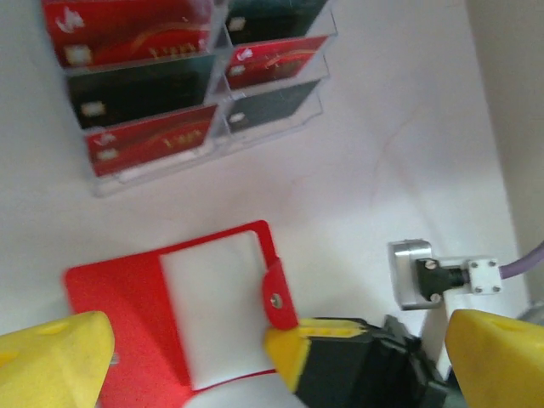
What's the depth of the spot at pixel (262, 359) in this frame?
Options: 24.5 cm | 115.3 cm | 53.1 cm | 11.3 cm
24.5 cm
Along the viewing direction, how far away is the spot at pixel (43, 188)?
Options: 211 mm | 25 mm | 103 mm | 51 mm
211 mm
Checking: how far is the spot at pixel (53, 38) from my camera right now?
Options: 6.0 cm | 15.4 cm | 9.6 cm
15.4 cm
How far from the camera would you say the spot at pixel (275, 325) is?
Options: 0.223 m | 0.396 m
0.223 m
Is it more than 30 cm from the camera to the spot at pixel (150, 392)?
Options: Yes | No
No
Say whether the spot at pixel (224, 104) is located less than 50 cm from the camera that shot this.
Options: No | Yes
Yes
